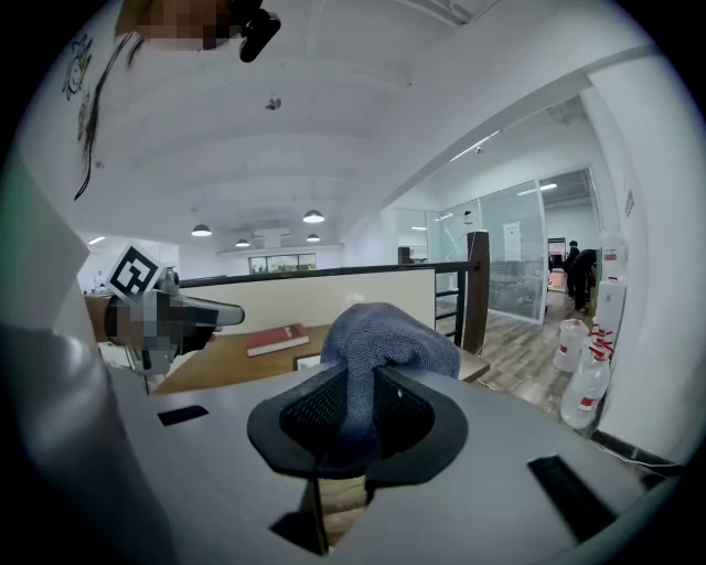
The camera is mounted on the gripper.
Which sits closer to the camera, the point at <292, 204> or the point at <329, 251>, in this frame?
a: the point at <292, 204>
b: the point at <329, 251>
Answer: a: the point at <292, 204>
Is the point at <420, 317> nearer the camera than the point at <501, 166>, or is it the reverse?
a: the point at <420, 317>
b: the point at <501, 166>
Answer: a: the point at <420, 317>
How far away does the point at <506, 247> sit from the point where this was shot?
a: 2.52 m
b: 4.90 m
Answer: a: 2.52 m
